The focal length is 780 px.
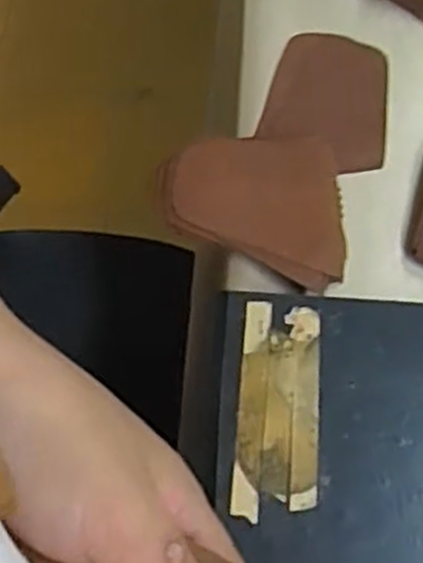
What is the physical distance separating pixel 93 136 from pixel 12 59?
0.604ft

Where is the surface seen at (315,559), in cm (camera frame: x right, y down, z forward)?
(3.9, 10.1, 30.5)

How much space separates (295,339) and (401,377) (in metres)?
0.045

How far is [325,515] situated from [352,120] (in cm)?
17.6

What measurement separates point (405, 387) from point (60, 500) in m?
0.161

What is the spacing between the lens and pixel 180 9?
117.4 centimetres

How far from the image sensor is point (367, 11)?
0.382 meters

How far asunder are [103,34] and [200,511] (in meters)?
1.068

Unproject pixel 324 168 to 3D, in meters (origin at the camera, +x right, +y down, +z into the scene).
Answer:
(0.052, -0.053, 0.356)

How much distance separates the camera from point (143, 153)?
118.7cm

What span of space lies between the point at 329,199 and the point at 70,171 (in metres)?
0.894

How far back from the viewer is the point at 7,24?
47.63 inches

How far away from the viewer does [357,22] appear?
380mm

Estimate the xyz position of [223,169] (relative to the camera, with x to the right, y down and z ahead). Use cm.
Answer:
(0.6, -5.2, 35.4)

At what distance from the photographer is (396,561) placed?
30.5 cm

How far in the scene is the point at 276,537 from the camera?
0.307 m

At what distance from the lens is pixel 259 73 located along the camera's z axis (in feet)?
1.213

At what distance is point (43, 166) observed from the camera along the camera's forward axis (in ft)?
3.908
